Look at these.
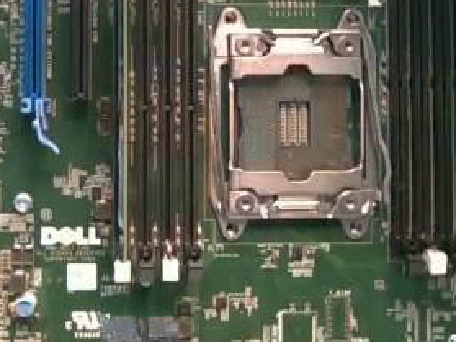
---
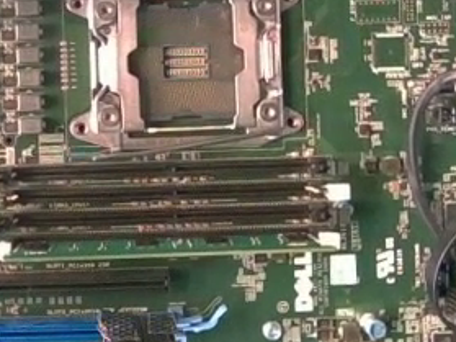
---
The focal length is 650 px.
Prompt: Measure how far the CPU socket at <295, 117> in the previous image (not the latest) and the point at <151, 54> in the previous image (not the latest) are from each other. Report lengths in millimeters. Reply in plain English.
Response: Approximately 71 mm.

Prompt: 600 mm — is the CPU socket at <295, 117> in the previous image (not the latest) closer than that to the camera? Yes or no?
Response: yes

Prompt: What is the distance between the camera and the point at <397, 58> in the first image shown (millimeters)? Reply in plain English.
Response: Close to 307 mm.

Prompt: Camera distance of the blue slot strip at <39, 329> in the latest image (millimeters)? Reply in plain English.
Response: Maybe 281 mm.

